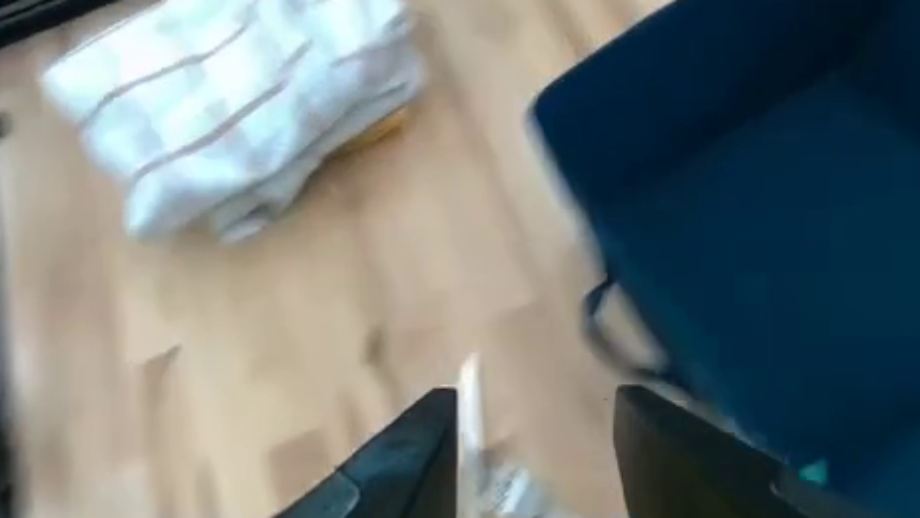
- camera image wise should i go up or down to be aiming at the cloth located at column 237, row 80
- Up
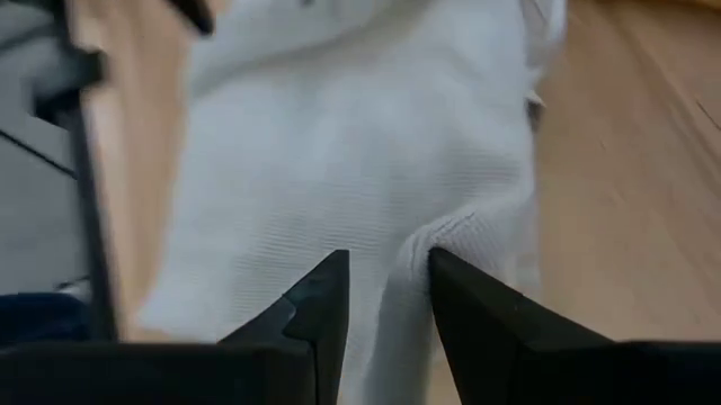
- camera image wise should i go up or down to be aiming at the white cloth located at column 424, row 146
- Up
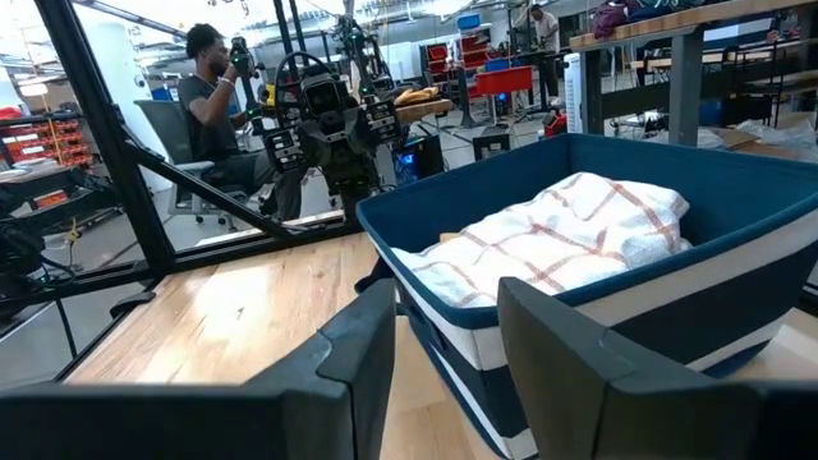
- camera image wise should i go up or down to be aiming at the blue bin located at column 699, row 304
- Down
